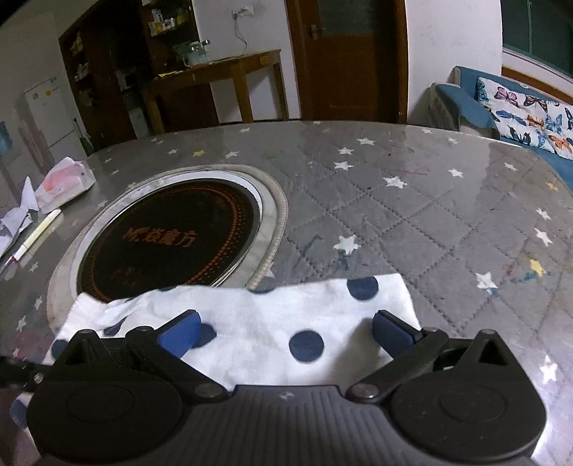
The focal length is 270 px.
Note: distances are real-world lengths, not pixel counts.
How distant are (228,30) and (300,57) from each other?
0.663 metres

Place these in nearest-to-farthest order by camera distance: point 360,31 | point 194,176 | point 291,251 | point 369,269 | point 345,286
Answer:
point 345,286 → point 369,269 → point 291,251 → point 194,176 → point 360,31

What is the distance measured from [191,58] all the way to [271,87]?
0.710 m

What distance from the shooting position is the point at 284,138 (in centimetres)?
41.2

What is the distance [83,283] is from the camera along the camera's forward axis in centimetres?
23.8

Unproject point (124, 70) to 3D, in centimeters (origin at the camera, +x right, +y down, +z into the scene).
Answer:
(-216.2, -238.4, 246.0)

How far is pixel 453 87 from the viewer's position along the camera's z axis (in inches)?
47.59

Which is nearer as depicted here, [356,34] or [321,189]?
[321,189]

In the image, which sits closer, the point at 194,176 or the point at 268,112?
the point at 194,176

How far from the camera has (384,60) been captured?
1.616m

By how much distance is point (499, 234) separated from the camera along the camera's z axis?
20.3 cm

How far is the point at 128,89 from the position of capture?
8.690 feet

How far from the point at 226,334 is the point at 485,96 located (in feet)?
6.557

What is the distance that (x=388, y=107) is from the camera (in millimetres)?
1891

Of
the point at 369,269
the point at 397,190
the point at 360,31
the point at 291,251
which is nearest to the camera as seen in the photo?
the point at 369,269

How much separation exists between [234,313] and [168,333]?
0.057 metres

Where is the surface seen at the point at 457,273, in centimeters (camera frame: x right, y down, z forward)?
(13.8, 2.0, 18.2)

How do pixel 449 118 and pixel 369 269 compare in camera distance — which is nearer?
pixel 369 269

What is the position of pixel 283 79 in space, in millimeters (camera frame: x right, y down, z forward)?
(-21, -1356, 1833)

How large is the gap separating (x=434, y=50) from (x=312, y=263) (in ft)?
6.679

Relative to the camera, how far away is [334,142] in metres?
0.378

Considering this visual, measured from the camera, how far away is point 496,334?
7.0cm

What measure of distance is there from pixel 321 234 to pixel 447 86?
173.0 cm
